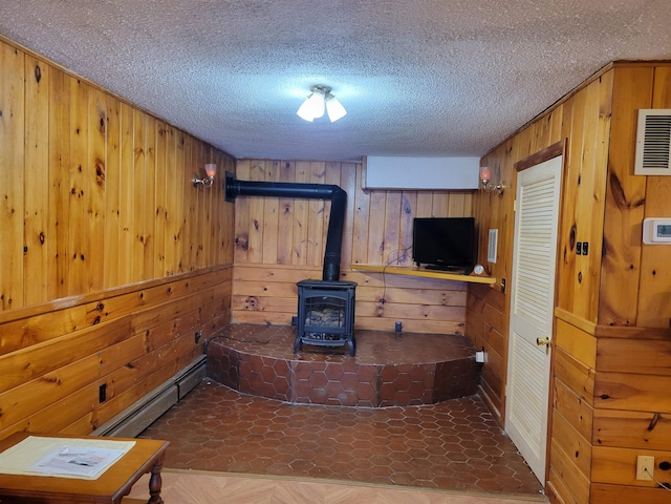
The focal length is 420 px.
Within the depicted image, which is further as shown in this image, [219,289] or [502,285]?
[219,289]

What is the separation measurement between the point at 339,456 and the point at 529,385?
4.12 feet

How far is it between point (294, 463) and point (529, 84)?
8.02 feet

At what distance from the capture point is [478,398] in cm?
365

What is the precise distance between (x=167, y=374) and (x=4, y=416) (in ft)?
4.96

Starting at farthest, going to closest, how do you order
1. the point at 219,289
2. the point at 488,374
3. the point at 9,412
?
the point at 219,289 → the point at 488,374 → the point at 9,412

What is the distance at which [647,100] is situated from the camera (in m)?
1.80

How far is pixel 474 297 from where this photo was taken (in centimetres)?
411

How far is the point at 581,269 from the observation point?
1.99 meters

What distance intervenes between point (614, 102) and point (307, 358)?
2.69 meters

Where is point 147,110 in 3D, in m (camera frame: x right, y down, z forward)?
(-1.23, -0.92, 2.78)

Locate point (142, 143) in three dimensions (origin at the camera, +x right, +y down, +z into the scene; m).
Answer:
(-1.27, -0.71, 2.78)

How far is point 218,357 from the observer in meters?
3.79

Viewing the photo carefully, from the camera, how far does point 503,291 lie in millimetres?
3150

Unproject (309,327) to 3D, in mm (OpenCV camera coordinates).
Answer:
(-225, 657, 3711)

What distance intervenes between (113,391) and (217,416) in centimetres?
84

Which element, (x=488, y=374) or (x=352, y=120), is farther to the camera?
(x=488, y=374)

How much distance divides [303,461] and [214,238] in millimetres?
2288

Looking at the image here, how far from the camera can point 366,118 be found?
2.80 metres

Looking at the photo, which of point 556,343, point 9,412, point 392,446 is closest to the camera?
point 9,412

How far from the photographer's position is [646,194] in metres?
1.81

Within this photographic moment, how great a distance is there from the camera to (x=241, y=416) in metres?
3.16
